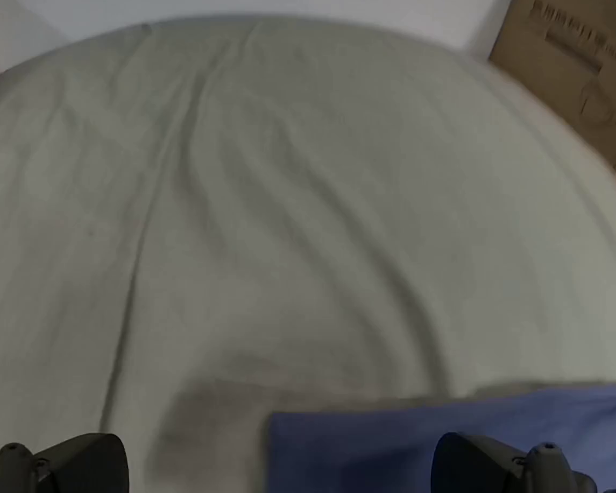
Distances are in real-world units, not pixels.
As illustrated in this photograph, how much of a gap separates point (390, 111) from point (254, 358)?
0.288 m

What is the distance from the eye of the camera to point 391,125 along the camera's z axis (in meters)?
0.283

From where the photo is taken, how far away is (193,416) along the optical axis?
102 millimetres

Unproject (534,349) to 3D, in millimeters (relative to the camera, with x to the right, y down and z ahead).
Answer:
(141, 56, 148)

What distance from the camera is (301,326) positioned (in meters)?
0.135

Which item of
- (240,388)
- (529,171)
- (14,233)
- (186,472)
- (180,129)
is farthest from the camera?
(529,171)

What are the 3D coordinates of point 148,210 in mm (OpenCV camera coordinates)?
(-95, -25, 167)

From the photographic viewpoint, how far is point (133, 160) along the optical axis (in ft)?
0.648

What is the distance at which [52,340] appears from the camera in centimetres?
10.8

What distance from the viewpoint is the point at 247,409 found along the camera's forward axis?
0.107 m

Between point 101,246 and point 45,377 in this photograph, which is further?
point 101,246

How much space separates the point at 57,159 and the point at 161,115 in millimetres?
99

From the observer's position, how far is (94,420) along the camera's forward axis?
91 millimetres

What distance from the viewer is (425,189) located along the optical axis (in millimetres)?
222

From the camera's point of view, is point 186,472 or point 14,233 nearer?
point 186,472

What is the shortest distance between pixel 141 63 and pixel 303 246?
0.385m

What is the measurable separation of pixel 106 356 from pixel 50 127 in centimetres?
27.3

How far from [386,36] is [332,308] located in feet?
2.521

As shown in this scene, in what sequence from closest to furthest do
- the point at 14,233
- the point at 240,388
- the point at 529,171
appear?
the point at 240,388
the point at 14,233
the point at 529,171

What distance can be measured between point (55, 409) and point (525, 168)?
459 mm

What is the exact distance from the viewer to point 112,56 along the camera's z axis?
376mm

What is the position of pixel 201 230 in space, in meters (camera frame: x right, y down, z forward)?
(-0.058, -0.010, 0.163)

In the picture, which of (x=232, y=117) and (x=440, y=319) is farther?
(x=232, y=117)
